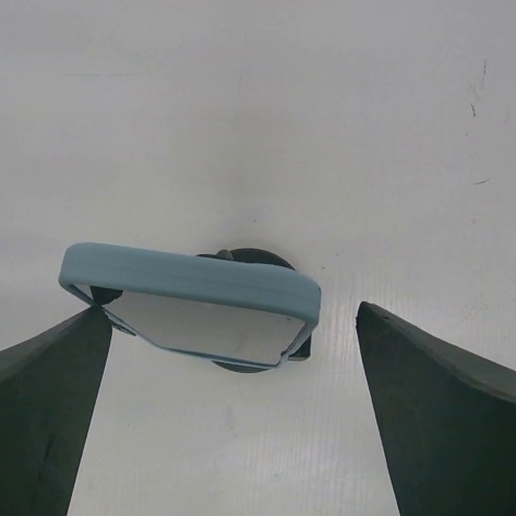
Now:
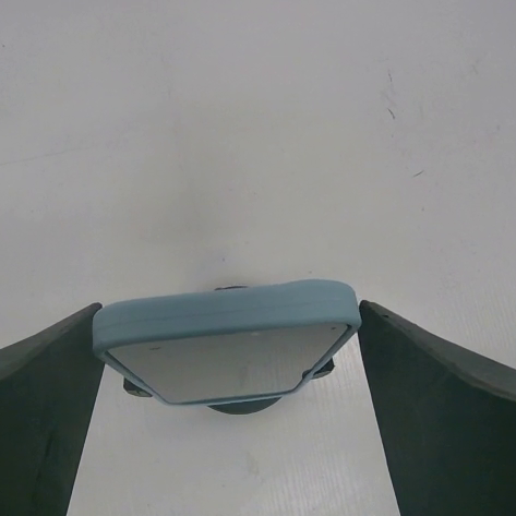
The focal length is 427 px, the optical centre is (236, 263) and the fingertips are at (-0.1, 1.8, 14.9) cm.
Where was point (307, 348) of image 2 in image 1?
[276, 331]
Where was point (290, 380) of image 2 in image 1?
[271, 355]
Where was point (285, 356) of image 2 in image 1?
[257, 333]
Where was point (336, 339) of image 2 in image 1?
[299, 330]
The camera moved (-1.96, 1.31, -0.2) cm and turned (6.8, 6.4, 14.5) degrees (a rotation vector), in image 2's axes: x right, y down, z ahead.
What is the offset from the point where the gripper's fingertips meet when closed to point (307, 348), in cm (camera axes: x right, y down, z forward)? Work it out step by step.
Match in image 1: (276, 331)
Lens distortion: small
Without the rotation = (276, 331) rotated by (-6.8, -6.4, -14.5) degrees = (252, 377)
Disparity in x = 252 - 307 = -55 px
Pixels from centre = 252 - 236 = 16 px
Depth = (focal length × move right - pixels from centre × move ahead) / disparity = (427 × (-1.96) - 16 × (-0.2)) / (-55) = (-836.92 - (-3.2)) / (-55) = -833.72 / (-55) = 15.2 cm
Right of the camera = (x - centre x) × depth / focal length = (307 - 236) × 15.2 / 427 = 2.5 cm
Down from the camera = (y - centre y) × depth / focal length = (348 - 263) × 15.2 / 427 = 3.0 cm
From the fingertips = (right, down, depth) - fingertips = (2.5, 3.0, 15.2) - (-0.1, 1.8, 14.9) = (2.6, 1.2, 0.3) cm
Would the fingertips close on that exact spot? maybe
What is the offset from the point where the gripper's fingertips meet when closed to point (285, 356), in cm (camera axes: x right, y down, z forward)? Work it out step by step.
Match in image 1: (257, 333)
Lens distortion: small
Without the rotation = (257, 333) rotated by (-6.8, -6.4, -14.5) degrees = (233, 384)
Disparity in x = 233 - 285 = -52 px
Pixels from centre = 233 - 236 = -3 px
Depth = (focal length × move right - pixels from centre × move ahead) / disparity = (427 × (-1.96) - (-3) × (-0.2)) / (-52) = (-836.92 - 0.6) / (-52) = -837.52 / (-52) = 16.1 cm
Right of the camera = (x - centre x) × depth / focal length = (285 - 236) × 16.1 / 427 = 1.8 cm
Down from the camera = (y - centre y) × depth / focal length = (356 - 263) × 16.1 / 427 = 3.5 cm
From the fingertips = (right, down, depth) - fingertips = (1.8, 3.5, 16.1) - (-0.1, 1.8, 14.9) = (1.9, 1.7, 1.2) cm
Would the fingertips close on that exact spot? no
